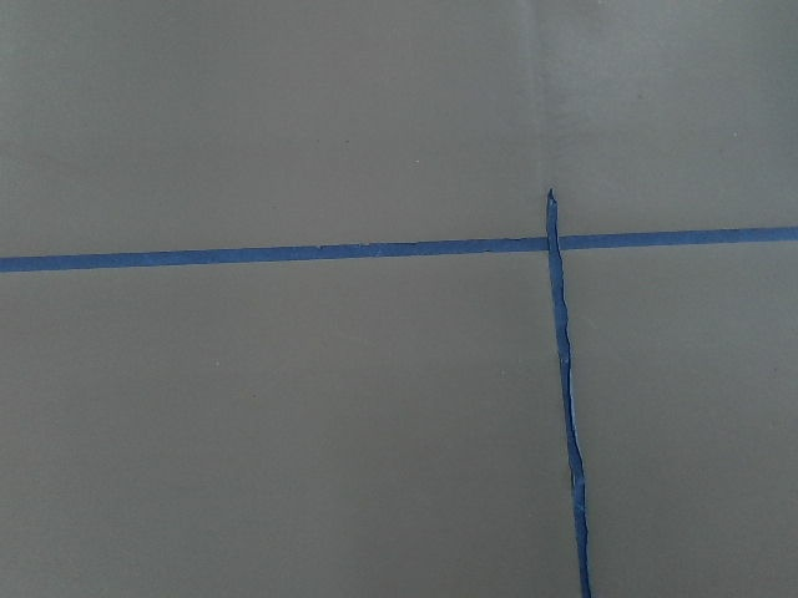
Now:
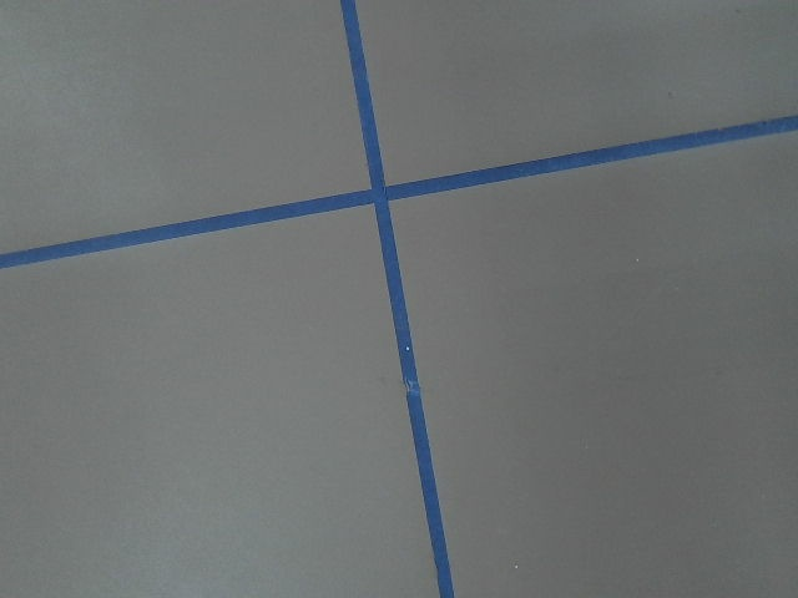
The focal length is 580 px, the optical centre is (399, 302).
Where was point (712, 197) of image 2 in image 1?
[302, 310]
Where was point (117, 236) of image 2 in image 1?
out of view
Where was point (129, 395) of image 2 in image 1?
out of view
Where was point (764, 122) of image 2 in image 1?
[361, 245]
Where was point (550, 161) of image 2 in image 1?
[148, 254]
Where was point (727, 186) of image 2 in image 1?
[318, 301]
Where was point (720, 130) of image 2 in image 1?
[318, 247]
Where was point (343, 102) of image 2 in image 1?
out of view
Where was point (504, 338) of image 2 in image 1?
[67, 429]
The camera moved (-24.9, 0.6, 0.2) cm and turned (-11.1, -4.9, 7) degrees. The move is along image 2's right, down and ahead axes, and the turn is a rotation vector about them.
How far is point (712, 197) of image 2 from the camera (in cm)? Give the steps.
In image 1: (302, 310)
Lens distortion: small
Without the rotation = (302, 310) rotated by (11.1, 4.9, -7) degrees = (346, 206)
Shift in x = 346 − 712 = -366 px
Pixels from centre = 346 − 399 = -53 px
Depth = (focal length × move right − pixels from centre × move ahead) ÷ shift = (580 × (-24.9) − (-53) × 0.2) ÷ (-366) = (-14442 − (-10.6)) ÷ (-366) = -14431.4 ÷ (-366) = 39.4 cm
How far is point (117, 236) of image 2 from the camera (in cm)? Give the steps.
In image 1: out of view, so can't triangulate
Estimated depth ≈ 41.1 cm
